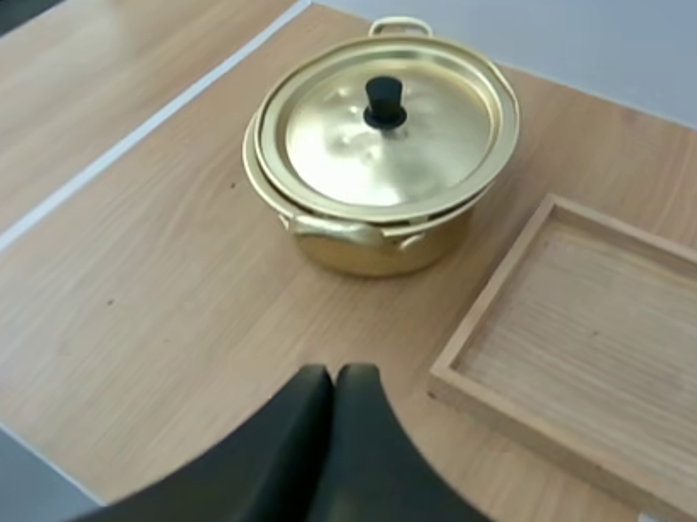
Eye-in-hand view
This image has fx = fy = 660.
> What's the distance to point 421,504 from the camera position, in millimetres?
Point 421,504 lies at roughly 69 millimetres from the camera.
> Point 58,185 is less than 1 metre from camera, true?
yes
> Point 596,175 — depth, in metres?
Relative to the camera, point 596,175 sits at a depth of 0.474 metres.
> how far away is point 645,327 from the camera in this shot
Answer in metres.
Along the camera's viewing axis, point 645,327 is 0.383 metres out.
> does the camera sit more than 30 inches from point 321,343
no
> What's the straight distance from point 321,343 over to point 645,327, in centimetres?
Going straight from point 321,343 to point 645,327 covers 19.5 centimetres.
